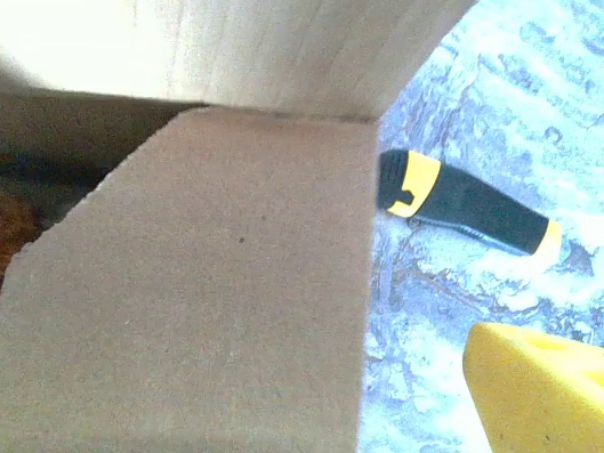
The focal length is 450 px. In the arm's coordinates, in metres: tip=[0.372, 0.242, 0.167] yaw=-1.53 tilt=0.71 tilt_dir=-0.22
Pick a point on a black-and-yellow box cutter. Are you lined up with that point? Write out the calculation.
Black-and-yellow box cutter: at (456, 208)
Spot straight below the gripper: (183, 313)
Gap right in the image ≈ 0.159 m
Gap up in the image ≈ 0.056 m
Image right, in the arm's axes = (cos(yaw), sin(yaw)) = (cos(-1.53), sin(-1.53)) = (0.041, -0.999)
Image up, in the arm's axes = (-sin(yaw), cos(yaw)) = (0.999, 0.041)
Move = gap right × image right + gap up × image up = 0.159 × (0.041, -0.999) + 0.056 × (0.999, 0.041) = (0.062, -0.157) m
Goal = tip + move = (0.372, 0.242) + (0.062, -0.157) = (0.434, 0.085) m
Distance to move = √(0.062² + (-0.157)²) = 0.169 m
Lined up (within 0.02 m)? 0.169 ≥ 0.02, so no
